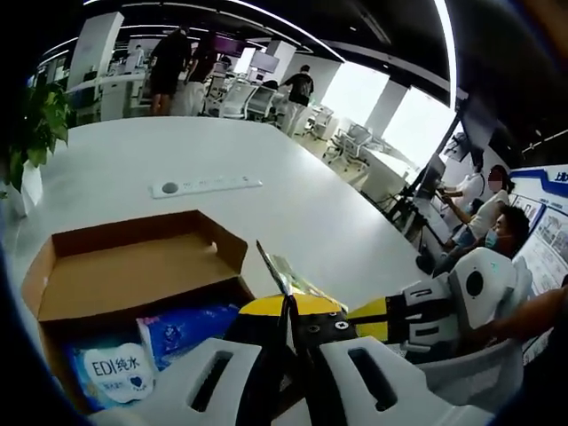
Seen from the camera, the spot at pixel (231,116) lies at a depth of 227.0 centimetres.
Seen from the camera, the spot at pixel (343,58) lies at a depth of 404.4 centimetres.
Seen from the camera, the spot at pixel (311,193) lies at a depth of 59.7 centimetres.
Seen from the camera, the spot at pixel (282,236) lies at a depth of 40.0 centimetres.
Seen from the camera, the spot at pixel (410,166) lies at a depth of 386.1 centimetres.
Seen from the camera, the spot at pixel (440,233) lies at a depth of 60.9 centimetres.
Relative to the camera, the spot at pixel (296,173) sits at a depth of 66.7 centimetres.
